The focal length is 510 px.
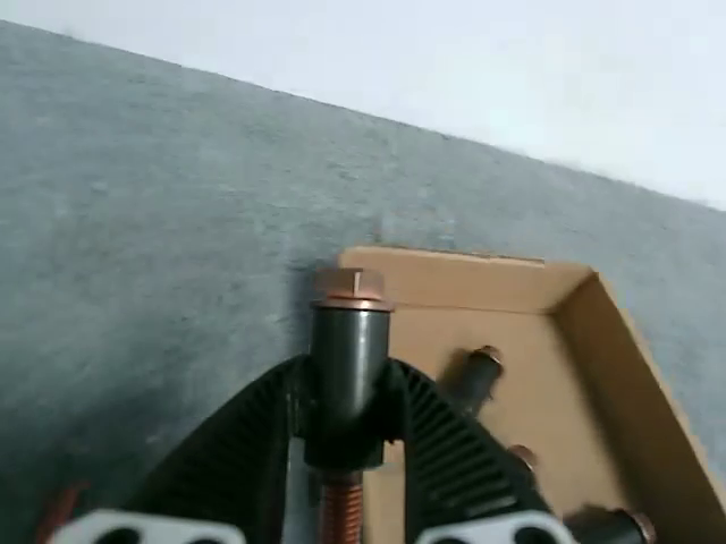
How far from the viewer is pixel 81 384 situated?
21.4 centimetres

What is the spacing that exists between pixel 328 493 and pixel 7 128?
31.9cm

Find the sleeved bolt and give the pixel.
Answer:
(349,341)

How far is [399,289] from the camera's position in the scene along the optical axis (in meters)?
0.276

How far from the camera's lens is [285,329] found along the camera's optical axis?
0.262 m

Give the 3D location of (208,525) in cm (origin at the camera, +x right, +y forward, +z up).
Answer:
(-2.4, 7.4, -3.7)

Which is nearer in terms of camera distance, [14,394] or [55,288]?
[14,394]

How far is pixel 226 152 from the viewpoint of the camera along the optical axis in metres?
0.354

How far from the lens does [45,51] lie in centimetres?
38.2

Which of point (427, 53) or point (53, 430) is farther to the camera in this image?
point (427, 53)

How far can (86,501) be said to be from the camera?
185 millimetres

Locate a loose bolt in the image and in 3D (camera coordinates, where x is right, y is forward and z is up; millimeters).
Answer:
(60, 508), at (-112, 182, -84)

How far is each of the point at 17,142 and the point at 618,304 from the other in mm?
359

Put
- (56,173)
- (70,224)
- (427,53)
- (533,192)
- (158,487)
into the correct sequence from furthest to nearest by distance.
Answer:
(533,192) → (427,53) → (56,173) → (70,224) → (158,487)

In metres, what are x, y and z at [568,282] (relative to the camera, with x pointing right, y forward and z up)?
(0.111, 0.297, -0.006)

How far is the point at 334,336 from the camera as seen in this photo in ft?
0.378

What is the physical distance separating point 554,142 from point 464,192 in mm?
105

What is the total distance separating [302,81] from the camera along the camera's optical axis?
40.8 centimetres

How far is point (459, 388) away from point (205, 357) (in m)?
0.122
